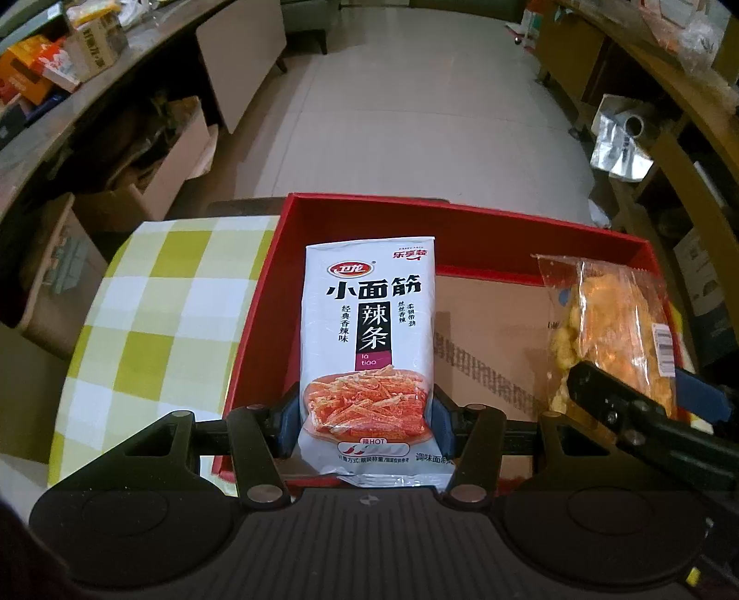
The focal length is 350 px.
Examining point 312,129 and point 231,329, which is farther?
point 312,129

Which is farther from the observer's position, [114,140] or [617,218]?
[617,218]

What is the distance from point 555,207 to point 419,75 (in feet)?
2.18

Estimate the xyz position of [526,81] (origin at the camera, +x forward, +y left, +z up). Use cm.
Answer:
(97.5, -59.0, 86.8)

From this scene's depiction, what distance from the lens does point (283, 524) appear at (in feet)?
0.17

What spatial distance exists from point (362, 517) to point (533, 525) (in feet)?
0.10

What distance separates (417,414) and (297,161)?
74.8cm

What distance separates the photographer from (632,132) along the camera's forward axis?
52.2 cm

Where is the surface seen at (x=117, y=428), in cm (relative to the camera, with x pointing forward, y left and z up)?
(21.5, 20.5, -9.4)

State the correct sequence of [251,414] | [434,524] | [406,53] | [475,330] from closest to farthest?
[434,524], [251,414], [475,330], [406,53]

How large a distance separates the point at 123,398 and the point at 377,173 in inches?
25.56

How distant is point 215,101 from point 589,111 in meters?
0.92

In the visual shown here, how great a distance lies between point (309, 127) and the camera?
2.608 ft

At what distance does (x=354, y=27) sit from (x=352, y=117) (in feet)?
3.05

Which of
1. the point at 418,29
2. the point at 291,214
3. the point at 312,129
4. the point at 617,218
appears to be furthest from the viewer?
the point at 418,29

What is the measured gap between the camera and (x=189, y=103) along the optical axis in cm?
48.6

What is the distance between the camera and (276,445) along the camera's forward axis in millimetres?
101

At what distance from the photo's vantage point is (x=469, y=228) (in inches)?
9.07

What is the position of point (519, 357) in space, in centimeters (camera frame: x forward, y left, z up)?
(23.7, -11.2, -3.3)

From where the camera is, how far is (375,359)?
0.13m

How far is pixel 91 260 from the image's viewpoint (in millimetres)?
366

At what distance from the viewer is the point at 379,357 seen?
13.3 centimetres

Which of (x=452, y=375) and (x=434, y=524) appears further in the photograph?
(x=452, y=375)
